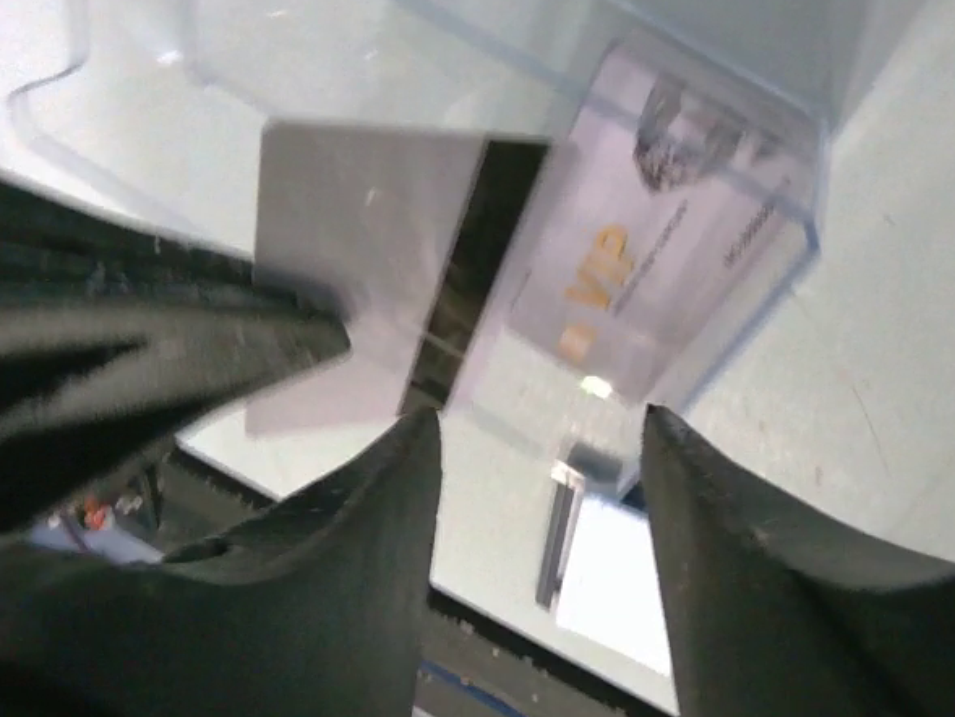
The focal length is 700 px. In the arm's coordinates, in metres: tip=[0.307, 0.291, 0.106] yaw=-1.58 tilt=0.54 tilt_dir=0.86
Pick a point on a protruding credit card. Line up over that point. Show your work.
Protruding credit card: at (688, 182)
Going straight down, the gripper lands at: (622, 310)
Gap right in the image ≈ 0.015 m
Gap up in the image ≈ 0.038 m
Image right, in the arm's axes = (cos(yaw), sin(yaw)) = (cos(-1.58), sin(-1.58)) = (-0.009, -1.000)
Image up, in the arm's axes = (-sin(yaw), cos(yaw)) = (1.000, -0.009)
Move = gap right · image right + gap up · image up = 0.015 · (-0.009, -1.000) + 0.038 · (1.000, -0.009) = (0.038, -0.015) m
Goal = tip + move = (0.307, 0.291) + (0.038, -0.015) = (0.345, 0.276) m
Distance to move = √(0.038² + (-0.015)²) = 0.041 m
Lined up before moving (within 0.02 m)? 0.041 ≥ 0.02, so no
